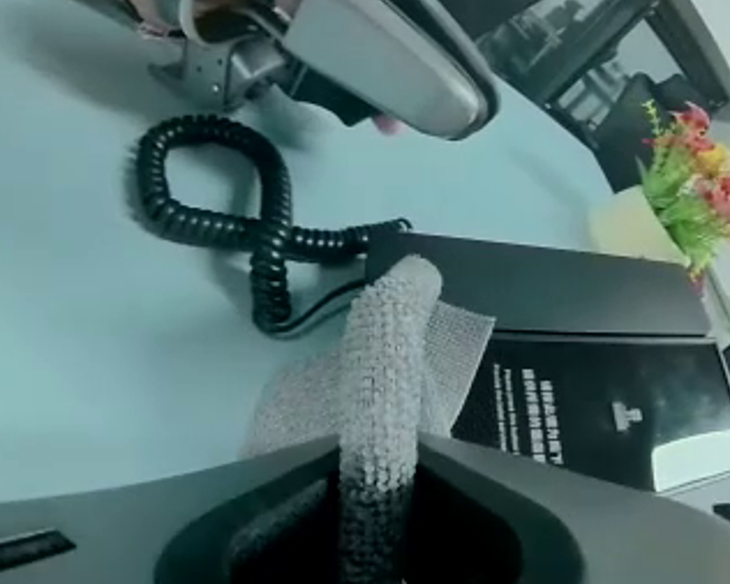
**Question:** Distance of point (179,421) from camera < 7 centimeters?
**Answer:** nope

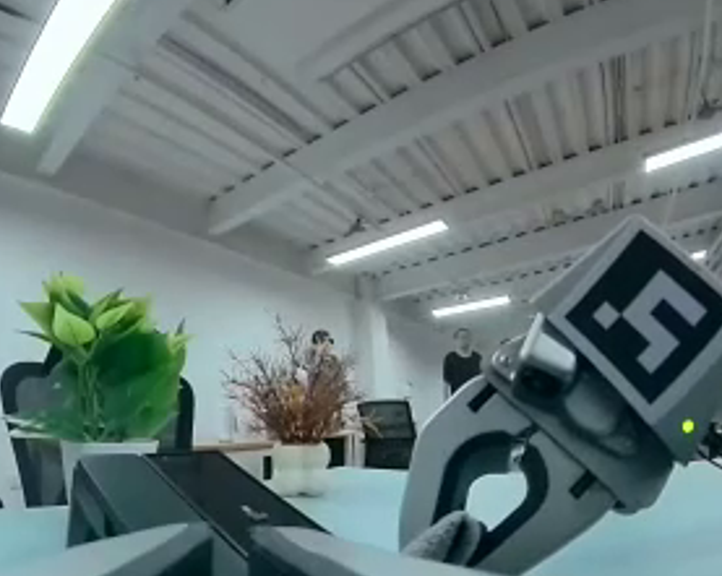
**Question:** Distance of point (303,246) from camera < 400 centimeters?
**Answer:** nope

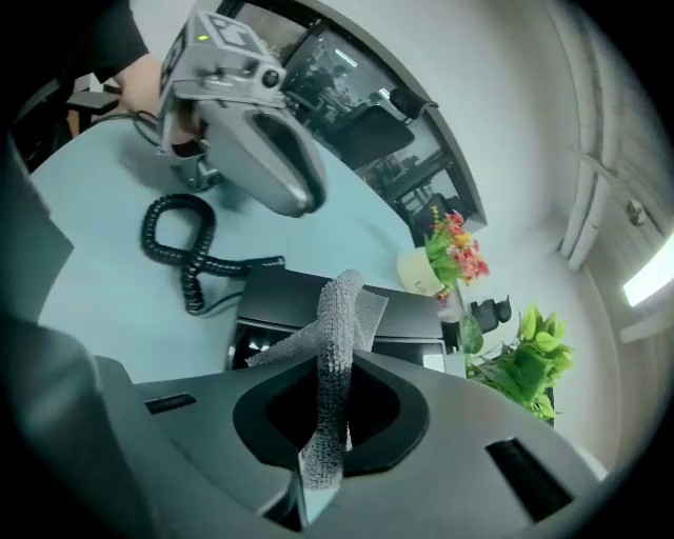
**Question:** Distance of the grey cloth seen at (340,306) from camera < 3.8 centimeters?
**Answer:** nope

